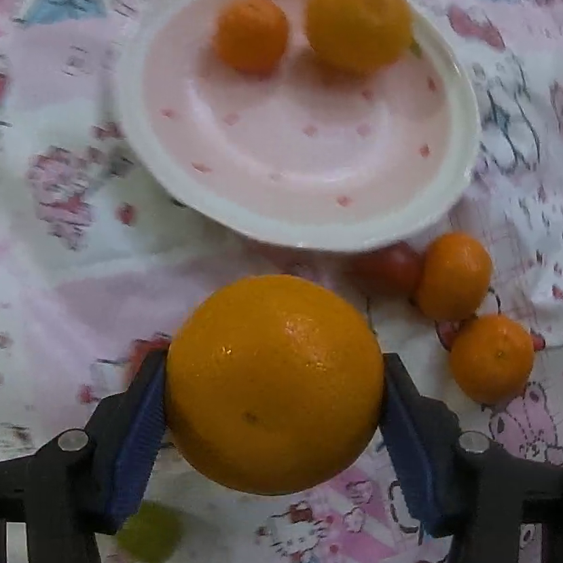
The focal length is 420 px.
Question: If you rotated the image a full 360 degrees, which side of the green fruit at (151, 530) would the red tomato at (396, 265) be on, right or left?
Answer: right

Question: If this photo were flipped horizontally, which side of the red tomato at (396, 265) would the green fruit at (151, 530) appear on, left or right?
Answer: right

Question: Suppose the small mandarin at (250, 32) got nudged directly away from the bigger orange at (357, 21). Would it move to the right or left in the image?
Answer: left

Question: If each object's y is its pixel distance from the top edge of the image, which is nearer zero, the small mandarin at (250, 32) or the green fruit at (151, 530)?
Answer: the small mandarin

